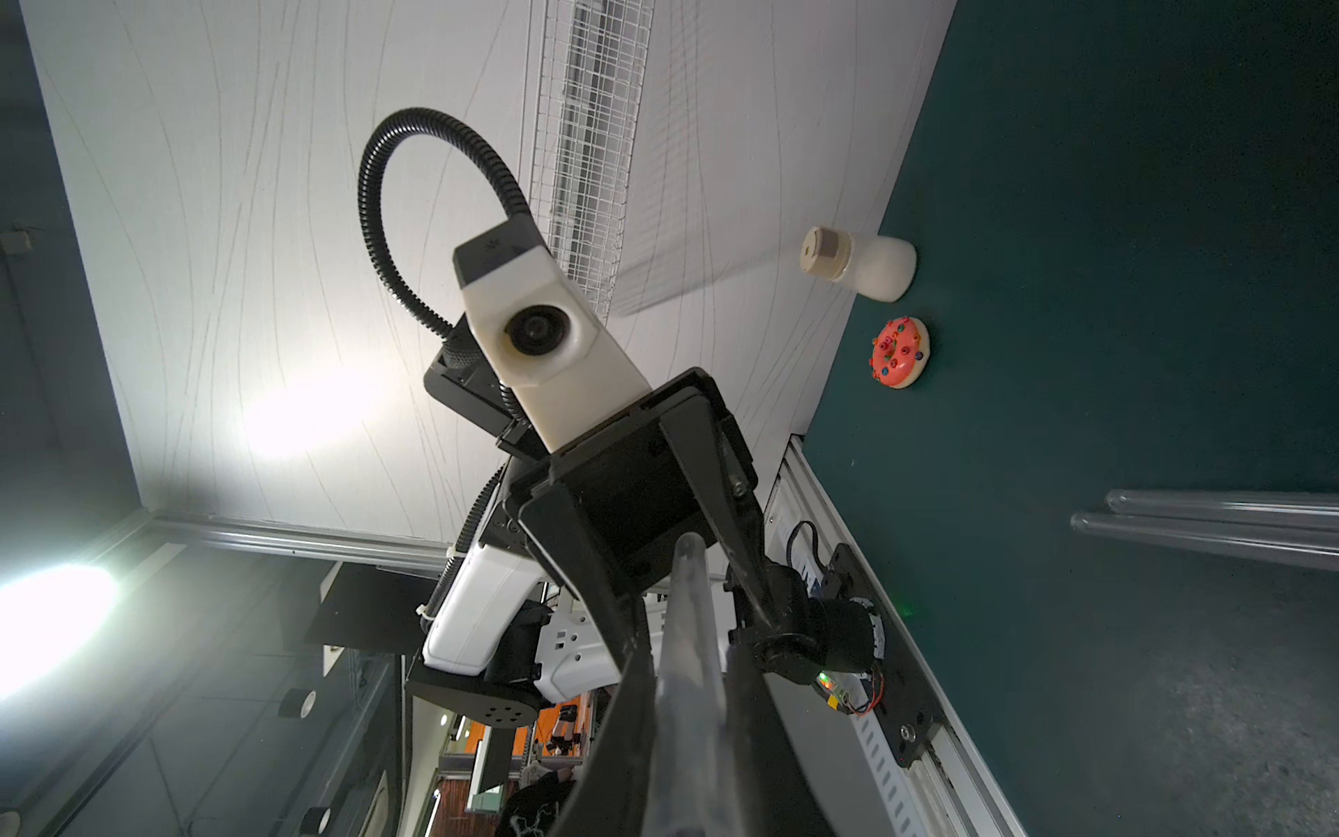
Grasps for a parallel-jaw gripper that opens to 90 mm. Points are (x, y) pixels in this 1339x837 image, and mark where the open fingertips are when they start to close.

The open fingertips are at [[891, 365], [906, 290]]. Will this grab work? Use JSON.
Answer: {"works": false, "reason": "finger_hits_object"}

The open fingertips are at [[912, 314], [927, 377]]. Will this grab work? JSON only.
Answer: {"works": true}

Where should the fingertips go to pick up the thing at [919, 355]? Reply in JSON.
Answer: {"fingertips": [[899, 393], [921, 315]]}

